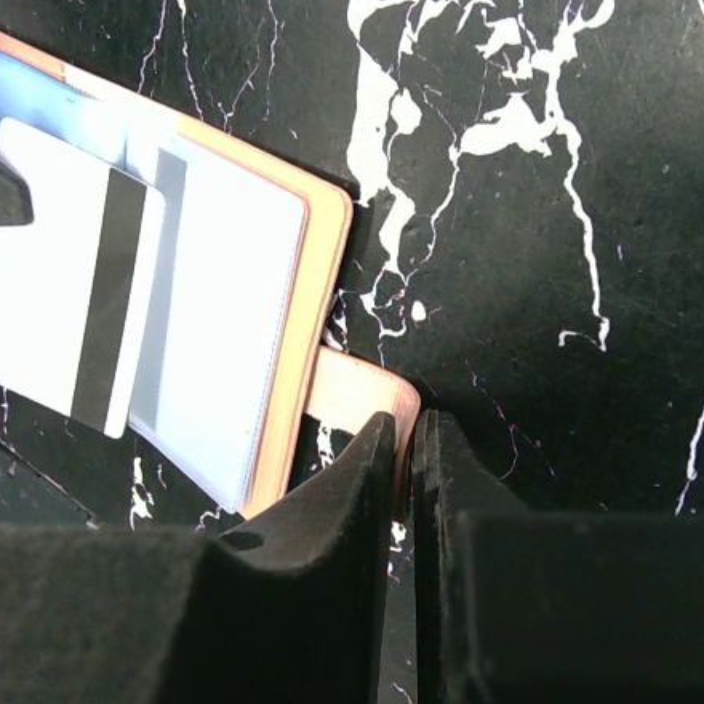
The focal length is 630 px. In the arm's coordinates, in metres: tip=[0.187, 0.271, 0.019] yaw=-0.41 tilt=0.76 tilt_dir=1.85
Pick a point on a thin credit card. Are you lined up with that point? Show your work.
Thin credit card: pixel (63, 298)
Going straight down, the gripper lands at: (416, 416)
Gap right in the picture ≈ -0.116 m
Gap up in the picture ≈ 0.017 m
Picture right, in the arm's axes = (cos(yaw), sin(yaw)) = (cos(-0.41), sin(-0.41)) = (0.917, -0.399)
Picture up, in the arm's axes = (-sin(yaw), cos(yaw)) = (0.399, 0.917)
Move = gap right × picture right + gap up × picture up = -0.116 × (0.917, -0.399) + 0.017 × (0.399, 0.917) = (-0.100, 0.062) m
Goal = tip + move = (0.187, 0.271) + (-0.100, 0.062) = (0.087, 0.333) m
Length of the move = √((-0.100)² + 0.062²) = 0.118 m
Lined up (within 0.02 m)? 0.118 ≥ 0.02, so no
